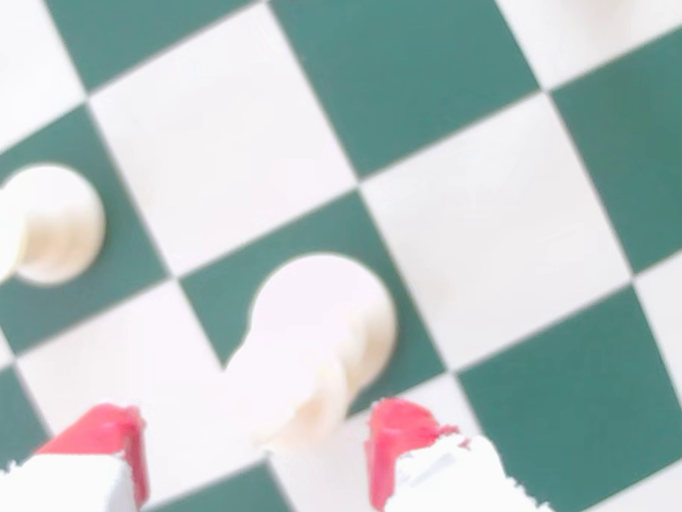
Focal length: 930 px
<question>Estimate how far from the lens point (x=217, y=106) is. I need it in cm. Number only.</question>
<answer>15.9</answer>
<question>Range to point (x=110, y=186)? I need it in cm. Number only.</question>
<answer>16.2</answer>
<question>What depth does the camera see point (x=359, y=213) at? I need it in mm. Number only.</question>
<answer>159</answer>
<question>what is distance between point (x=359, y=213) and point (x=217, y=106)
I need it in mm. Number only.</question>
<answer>31</answer>
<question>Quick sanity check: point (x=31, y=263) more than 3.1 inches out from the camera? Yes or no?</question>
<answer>Yes</answer>
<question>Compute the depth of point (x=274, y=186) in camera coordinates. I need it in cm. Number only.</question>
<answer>16.0</answer>
